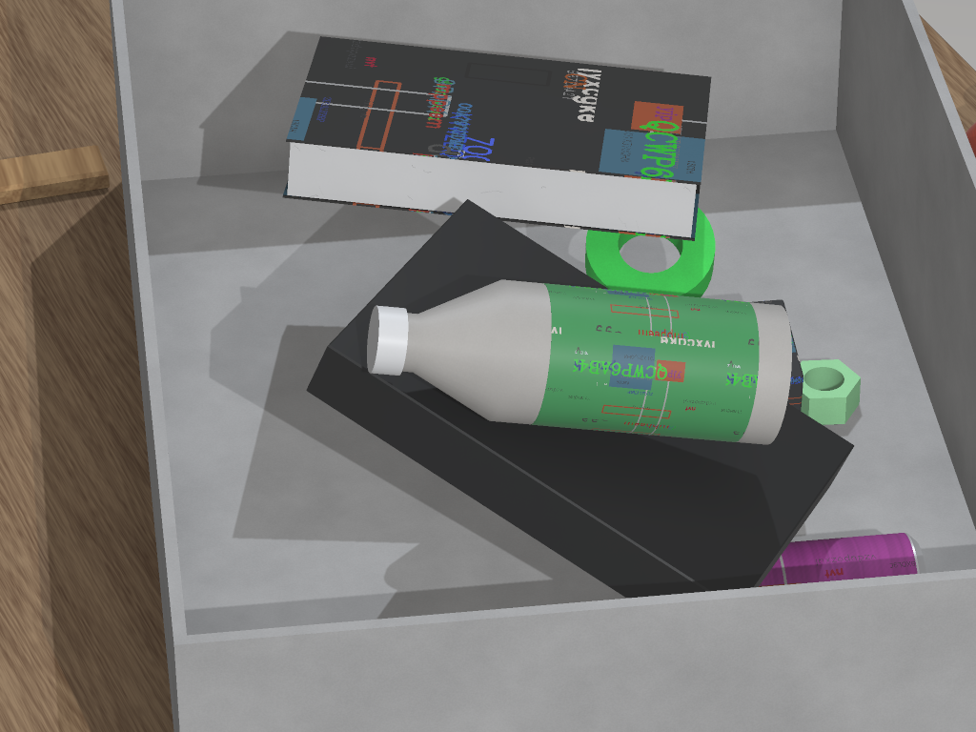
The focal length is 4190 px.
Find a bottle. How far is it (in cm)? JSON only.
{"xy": [599, 359], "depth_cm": 183.6}
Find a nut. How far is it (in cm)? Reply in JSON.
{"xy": [829, 391], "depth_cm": 209.1}
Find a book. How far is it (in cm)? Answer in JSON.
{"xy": [500, 137], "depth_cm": 203.5}
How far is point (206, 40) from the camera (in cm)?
223.1
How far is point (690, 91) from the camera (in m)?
2.11
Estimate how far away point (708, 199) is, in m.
2.26
